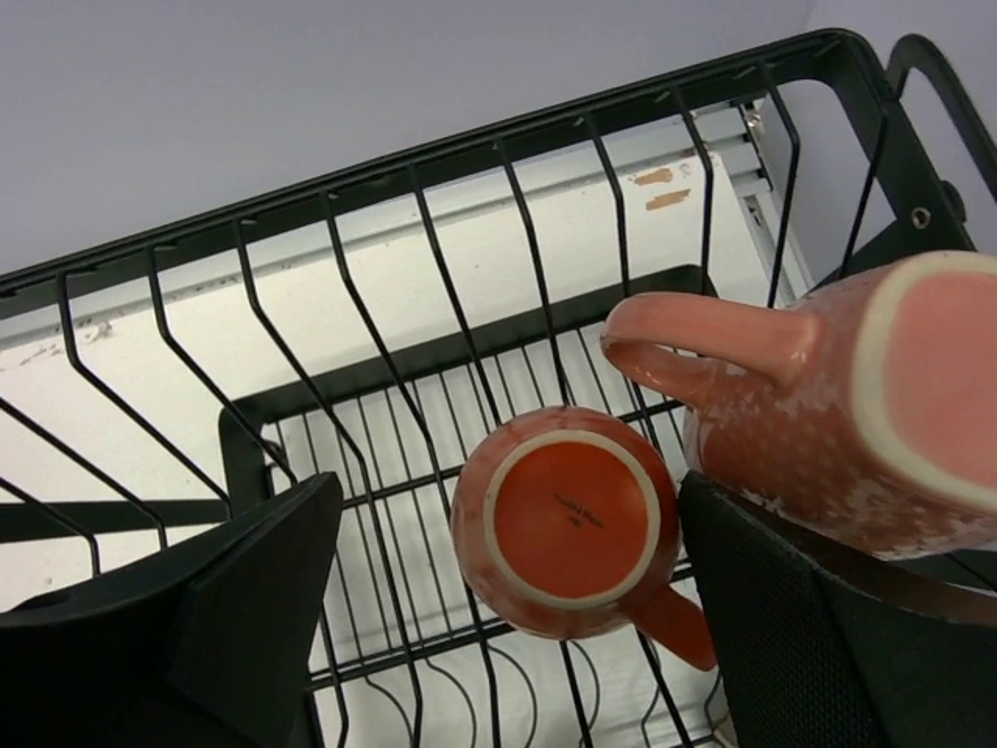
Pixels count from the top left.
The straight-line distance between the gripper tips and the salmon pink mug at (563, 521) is 2.6 cm.
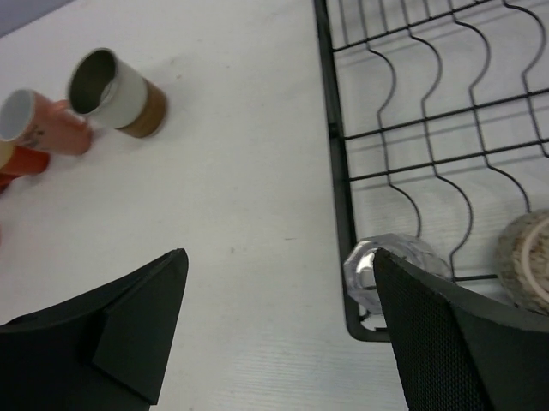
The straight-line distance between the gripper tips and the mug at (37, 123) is 38.0 cm.
